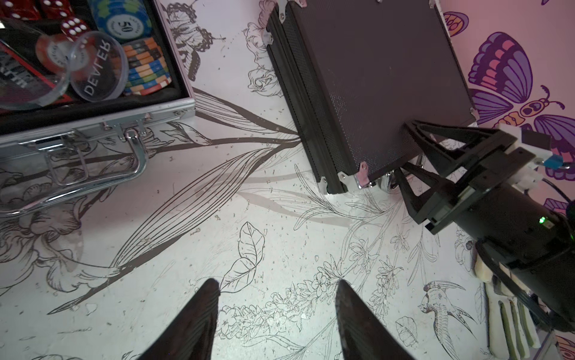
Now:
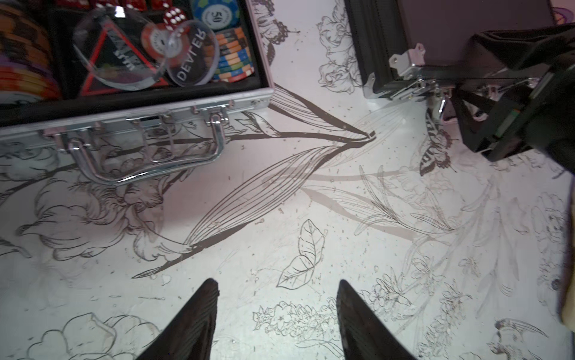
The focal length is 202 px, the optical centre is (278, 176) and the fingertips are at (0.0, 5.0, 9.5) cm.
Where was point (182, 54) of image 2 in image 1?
[88, 66]
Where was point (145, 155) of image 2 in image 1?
[53, 179]
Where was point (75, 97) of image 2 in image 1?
out of view
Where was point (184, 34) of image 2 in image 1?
[89, 45]
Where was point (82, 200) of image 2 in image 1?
out of view
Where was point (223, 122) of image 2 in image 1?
[144, 135]
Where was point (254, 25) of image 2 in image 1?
[168, 35]
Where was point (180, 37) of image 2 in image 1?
[85, 49]
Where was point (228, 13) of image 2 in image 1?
[138, 23]
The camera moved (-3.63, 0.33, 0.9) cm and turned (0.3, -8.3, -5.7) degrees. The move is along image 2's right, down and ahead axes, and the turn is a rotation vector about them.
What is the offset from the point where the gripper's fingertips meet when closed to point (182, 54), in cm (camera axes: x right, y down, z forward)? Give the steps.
In image 1: (88, 66)
Lens distortion: small
With the camera's turn undone = (88, 66) rotated by (-0.3, 8.3, 5.7) degrees = (147, 64)
Parallax in x = 147 - 182 = -35 px
Pixels from centre = 147 - 278 = -131 px
Depth = (focal length * move right - pixels from centre * move ahead) / parallax = (202 * (-3.63) - (-131) * 0.9) / (-35) = (-733.26 - (-117.9)) / (-35) = -615.36 / (-35) = 17.6 cm
Right of the camera ~ -8.3 cm
Down from the camera ~ -10.0 cm
From the fingertips = (right, down, depth) - fingertips = (-8.3, -10.0, 17.6) - (0.0, 5.0, 9.5) = (-8.3, -15.0, 8.1) cm
Between the fingers? no
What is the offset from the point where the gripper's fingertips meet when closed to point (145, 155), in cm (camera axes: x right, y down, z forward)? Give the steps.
In image 1: (53, 179)
Lens distortion: small
With the camera's turn undone = (53, 179) rotated by (-0.3, 8.3, 5.7) degrees = (110, 161)
Parallax in x = 110 - 145 = -35 px
Pixels from centre = 110 - 278 = -168 px
Depth = (focal length * move right - pixels from centre * move ahead) / parallax = (202 * (-3.63) - (-168) * 0.9) / (-35) = (-733.26 - (-151.2)) / (-35) = -582.06 / (-35) = 16.6 cm
Right of the camera = (x - centre x) * depth / focal length = (145 - 278) * 16.6 / 202 = -10.9 cm
Down from the camera = (y - centre y) * depth / focal length = (155 - 176) * 16.6 / 202 = -1.7 cm
From the fingertips = (right, down, depth) - fingertips = (-10.9, -1.7, 16.6) - (0.0, 5.0, 9.5) = (-10.9, -6.7, 7.1) cm
Between the fingers? no
